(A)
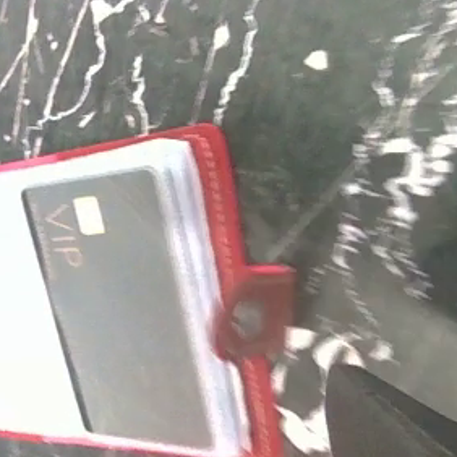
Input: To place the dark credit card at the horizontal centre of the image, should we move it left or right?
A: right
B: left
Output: A: right
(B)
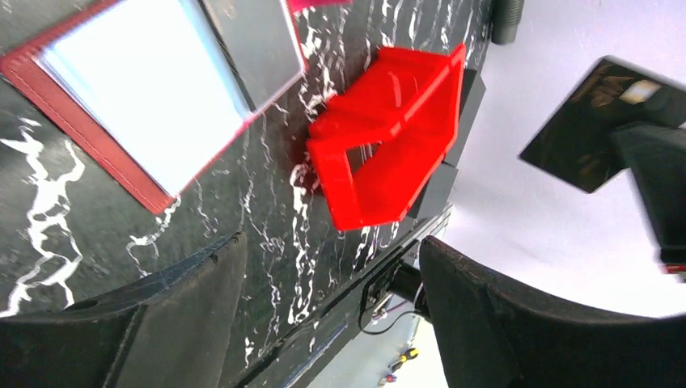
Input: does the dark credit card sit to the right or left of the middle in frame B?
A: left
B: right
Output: B: right
